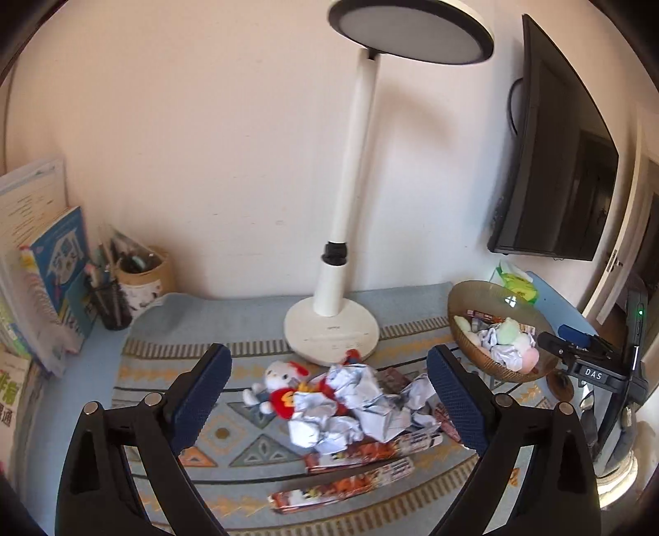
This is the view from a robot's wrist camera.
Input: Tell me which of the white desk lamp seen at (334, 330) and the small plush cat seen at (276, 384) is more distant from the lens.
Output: The white desk lamp
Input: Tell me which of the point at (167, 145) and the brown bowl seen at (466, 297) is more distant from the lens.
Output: The brown bowl seen at (466, 297)
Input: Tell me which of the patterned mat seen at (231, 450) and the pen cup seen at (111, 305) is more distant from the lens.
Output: The pen cup
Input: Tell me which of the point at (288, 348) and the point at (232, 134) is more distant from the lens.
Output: The point at (288, 348)
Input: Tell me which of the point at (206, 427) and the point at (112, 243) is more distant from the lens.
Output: The point at (112, 243)
